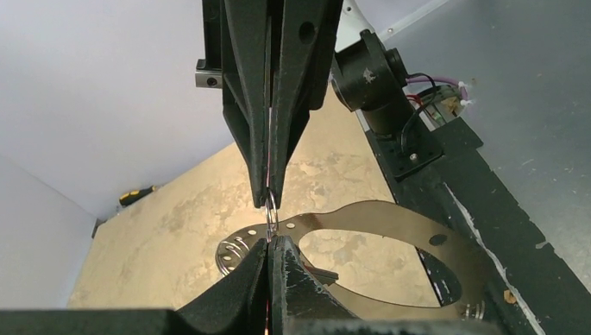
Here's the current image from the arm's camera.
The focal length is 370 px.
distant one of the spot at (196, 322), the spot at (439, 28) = The spot at (439, 28)
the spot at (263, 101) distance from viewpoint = 6.7 inches
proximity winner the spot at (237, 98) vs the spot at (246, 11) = The spot at (246, 11)
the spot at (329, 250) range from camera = 18.9 inches
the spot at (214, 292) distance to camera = 3.6 inches
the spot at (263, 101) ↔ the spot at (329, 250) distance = 13.5 inches
